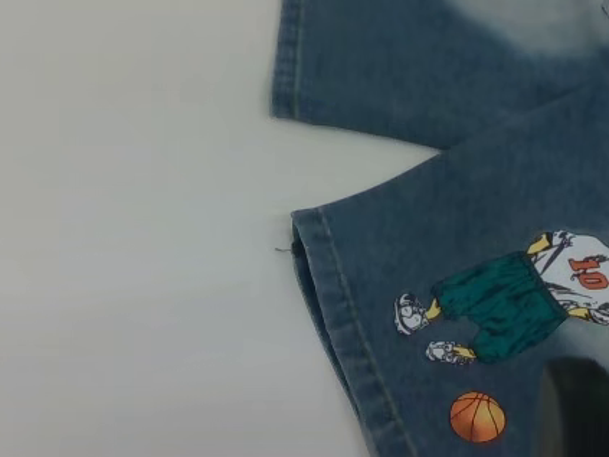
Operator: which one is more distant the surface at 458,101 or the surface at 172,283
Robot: the surface at 458,101
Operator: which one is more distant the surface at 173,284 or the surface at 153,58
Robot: the surface at 153,58
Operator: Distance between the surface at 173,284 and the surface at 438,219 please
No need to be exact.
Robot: 0.16 m
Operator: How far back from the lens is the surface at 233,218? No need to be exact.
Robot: 0.52 m
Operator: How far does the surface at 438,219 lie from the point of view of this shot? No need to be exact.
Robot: 0.52 m
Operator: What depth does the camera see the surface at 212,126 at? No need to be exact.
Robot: 0.56 m
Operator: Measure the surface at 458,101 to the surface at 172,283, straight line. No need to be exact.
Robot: 0.23 m
